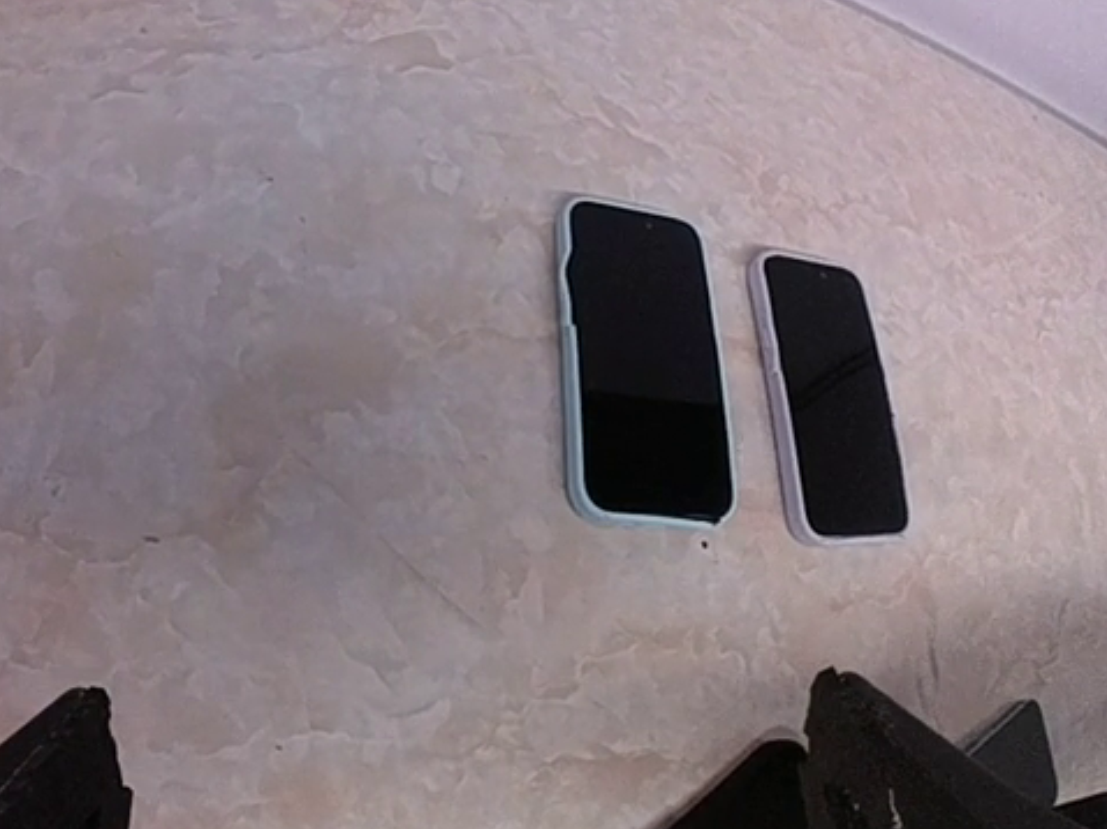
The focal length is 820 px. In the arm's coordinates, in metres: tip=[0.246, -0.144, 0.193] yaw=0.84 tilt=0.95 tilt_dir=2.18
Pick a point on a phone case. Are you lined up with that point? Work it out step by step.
Phone case: at (580, 499)
Where the gripper would land if lowered vertically: (292, 716)
Gap right in the image: about 0.106 m
Gap up in the image: about 0.082 m
Image right, in the arm's axes = (cos(yaw), sin(yaw)) = (cos(0.84), sin(0.84)) = (0.667, 0.745)
Image up, in the arm's axes = (-sin(yaw), cos(yaw)) = (-0.745, 0.667)
Move = gap right * image right + gap up * image up = 0.106 * (0.667, 0.745) + 0.082 * (-0.745, 0.667) = (0.010, 0.134) m
Goal = tip + move = (0.246, -0.144) + (0.010, 0.134) = (0.256, -0.010) m
Length of the move = sqrt(0.010^2 + 0.134^2) = 0.134 m
Lined up (within 0.02 m)? 0.134 >= 0.02, so no
